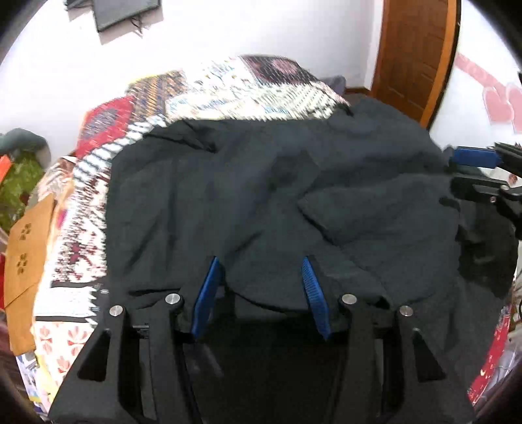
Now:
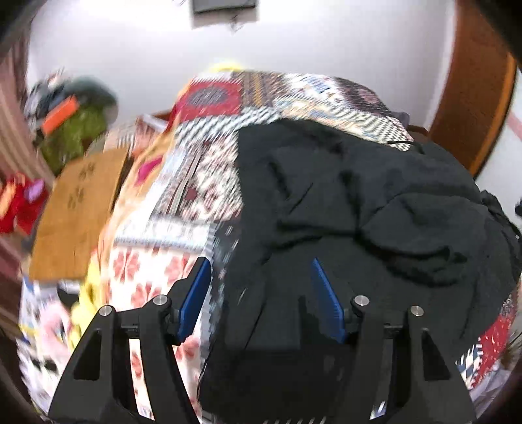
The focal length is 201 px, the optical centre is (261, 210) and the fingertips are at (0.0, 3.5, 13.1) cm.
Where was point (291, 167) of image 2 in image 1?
[142, 195]
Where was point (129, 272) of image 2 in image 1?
[48, 345]
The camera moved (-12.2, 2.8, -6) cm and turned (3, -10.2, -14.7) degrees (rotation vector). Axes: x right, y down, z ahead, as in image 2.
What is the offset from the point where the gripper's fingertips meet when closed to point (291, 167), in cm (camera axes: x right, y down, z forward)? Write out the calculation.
Match in image 1: (142, 195)
Lens distortion: too large to triangulate
Depth ≈ 26.0 cm
Right of the camera ≈ 4.0 cm
Down from the camera ≈ -5.7 cm
Offset = (right, down, depth) − fingertips = (4.0, -5.7, 26.0) − (0.0, 3.5, 13.1) = (4.0, -9.2, 12.9) cm
Between the fingers? no
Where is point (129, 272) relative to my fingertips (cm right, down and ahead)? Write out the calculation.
Match in image 1: (48, 345)
Lens distortion: too large to triangulate
Depth ≈ 18.4 cm
Right of the camera ≈ -15.1 cm
Down from the camera ≈ 7.1 cm
Offset = (right, down, depth) − fingertips = (-15.1, 7.1, 18.4) − (0.0, 3.5, 13.1) = (-15.1, 3.6, 5.3) cm
Between the fingers? no
